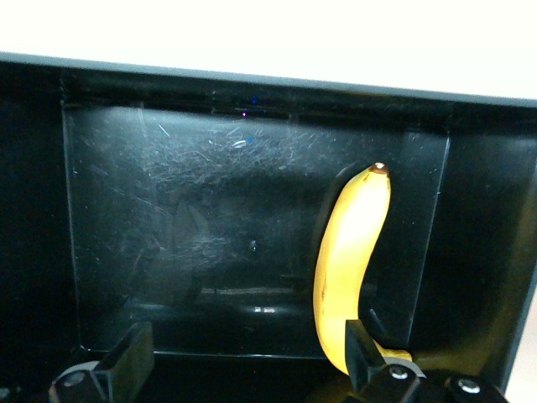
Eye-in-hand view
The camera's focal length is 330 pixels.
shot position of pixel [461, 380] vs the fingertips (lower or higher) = Lower
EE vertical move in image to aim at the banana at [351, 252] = Up
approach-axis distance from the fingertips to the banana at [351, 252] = 8.0 cm
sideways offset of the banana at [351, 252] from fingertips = Right by 7.0 cm
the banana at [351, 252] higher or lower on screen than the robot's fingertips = Higher
